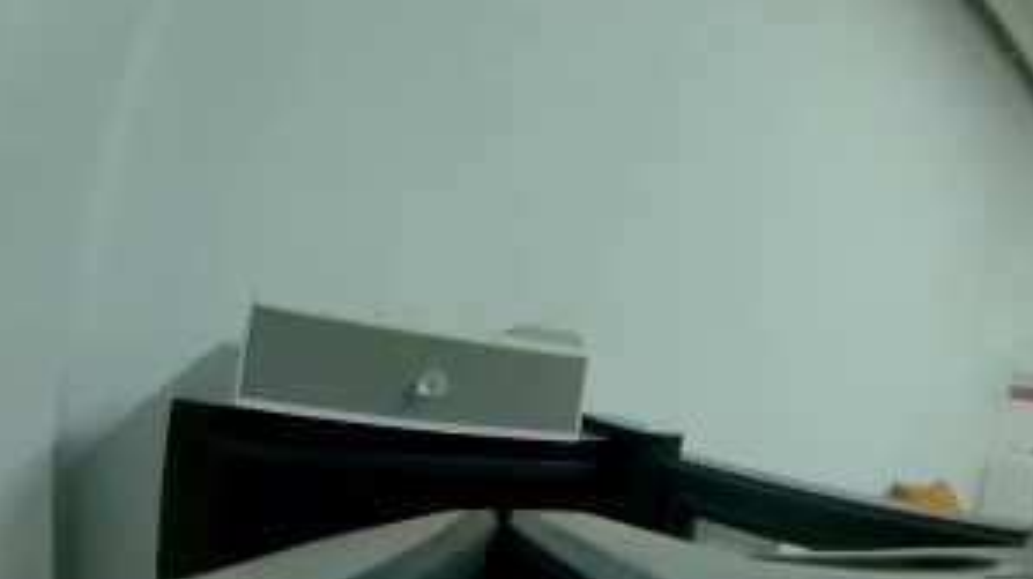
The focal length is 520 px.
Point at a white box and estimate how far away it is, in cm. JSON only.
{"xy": [410, 372], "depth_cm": 33.6}
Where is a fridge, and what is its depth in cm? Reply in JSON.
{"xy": [383, 483], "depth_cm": 34.0}
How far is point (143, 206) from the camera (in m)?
0.58
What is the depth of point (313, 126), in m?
0.68
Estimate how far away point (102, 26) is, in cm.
53.5
